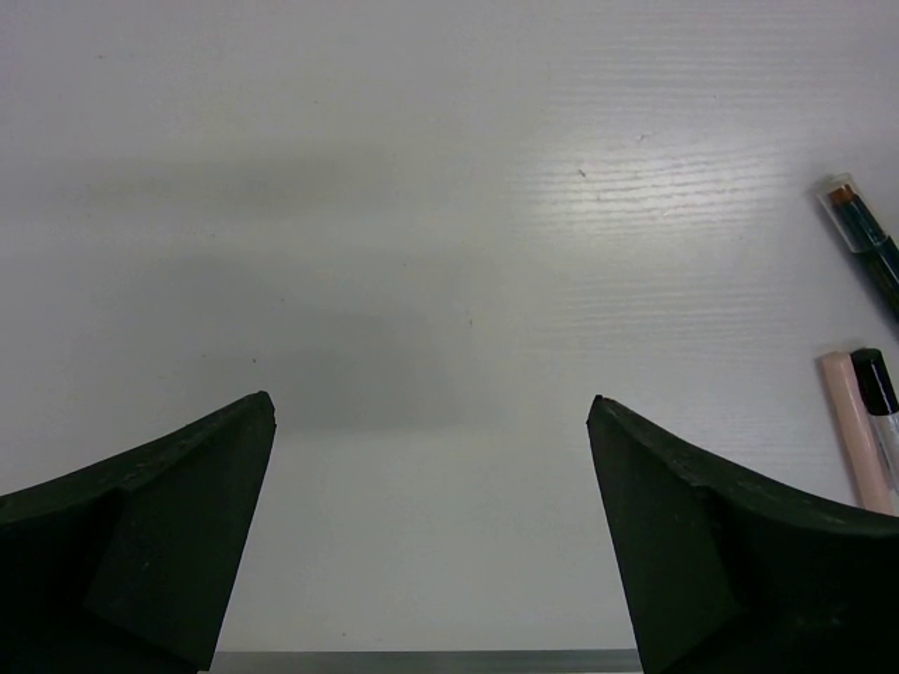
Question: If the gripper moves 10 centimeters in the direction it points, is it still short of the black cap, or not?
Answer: No

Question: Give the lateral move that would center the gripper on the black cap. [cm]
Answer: Right: 22.6 centimeters

